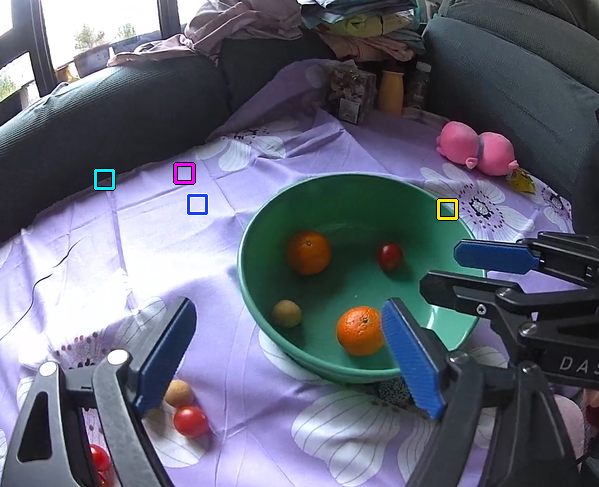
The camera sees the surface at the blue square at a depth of 355 mm.
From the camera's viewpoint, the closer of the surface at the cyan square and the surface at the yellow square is the surface at the yellow square.
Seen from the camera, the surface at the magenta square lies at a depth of 409 mm.
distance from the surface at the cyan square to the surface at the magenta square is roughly 189 mm
